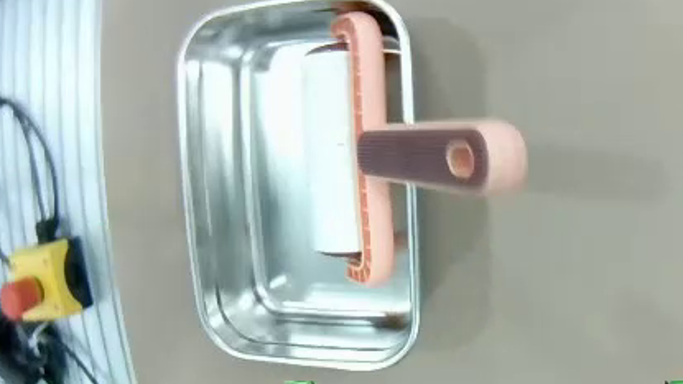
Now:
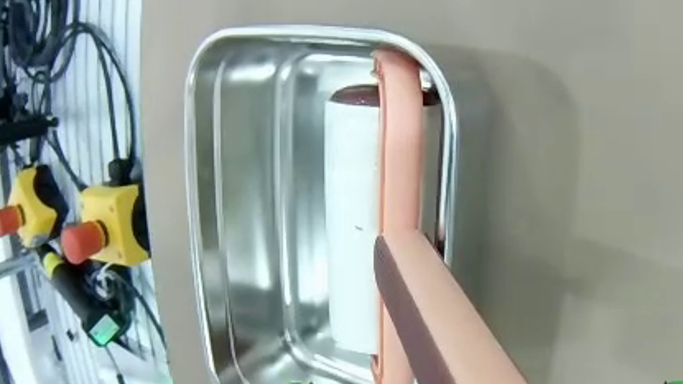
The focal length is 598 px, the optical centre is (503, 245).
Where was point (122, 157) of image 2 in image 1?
[47, 217]
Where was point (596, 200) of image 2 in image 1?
[503, 110]
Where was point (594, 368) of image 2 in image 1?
[525, 244]
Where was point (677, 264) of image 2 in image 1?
[570, 145]
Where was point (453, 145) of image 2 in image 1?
[409, 60]
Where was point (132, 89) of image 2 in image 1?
[53, 152]
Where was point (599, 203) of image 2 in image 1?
[506, 112]
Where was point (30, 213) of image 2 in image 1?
out of view
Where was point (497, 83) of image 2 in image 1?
[419, 41]
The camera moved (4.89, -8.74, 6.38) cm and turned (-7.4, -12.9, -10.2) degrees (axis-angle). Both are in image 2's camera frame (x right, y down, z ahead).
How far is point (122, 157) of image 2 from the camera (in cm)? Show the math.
Same point in image 1: (47, 217)
Lens distortion: too large to triangulate
Depth by eye: about 54.8 cm
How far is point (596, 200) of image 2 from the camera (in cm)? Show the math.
Same point in image 1: (503, 110)
Lens distortion: small
With the camera's turn undone = (503, 110) rotated by (7.4, 12.9, 10.2) degrees = (675, 35)
Shift in y = 35 - 200 = -165 px
Pixels from centre = 35 - 245 = -210 px
Depth = (focal length * move down - pixels from centre * move ahead) / shift = (598 * (-8.74) - (-210) * 6.38) / (-165) = (-5226.52 - (-1339.8)) / (-165) = -3886.72 / (-165) = 23.6 cm
